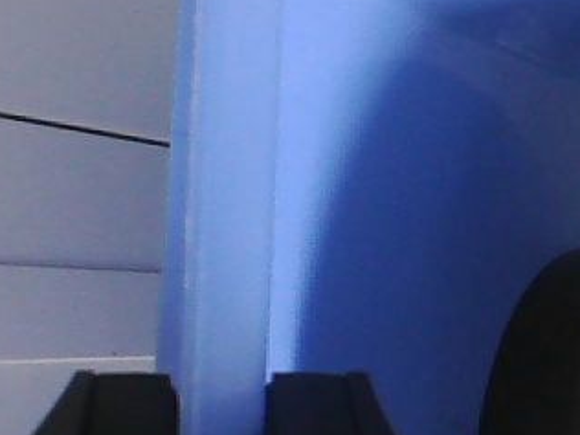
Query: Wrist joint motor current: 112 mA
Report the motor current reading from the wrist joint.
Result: 112 mA
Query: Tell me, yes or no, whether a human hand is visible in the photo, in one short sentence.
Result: No, there is no human hand in view.
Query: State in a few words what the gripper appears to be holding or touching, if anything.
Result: the raised edge of a blue object
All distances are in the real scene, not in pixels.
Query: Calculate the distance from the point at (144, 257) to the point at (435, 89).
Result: around 9.1 cm
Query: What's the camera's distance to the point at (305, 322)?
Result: around 16.9 cm
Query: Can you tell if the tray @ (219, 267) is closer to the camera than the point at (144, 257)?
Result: yes
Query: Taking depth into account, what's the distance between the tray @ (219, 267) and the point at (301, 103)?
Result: around 6.9 cm
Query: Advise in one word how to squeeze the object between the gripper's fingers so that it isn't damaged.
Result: Gently
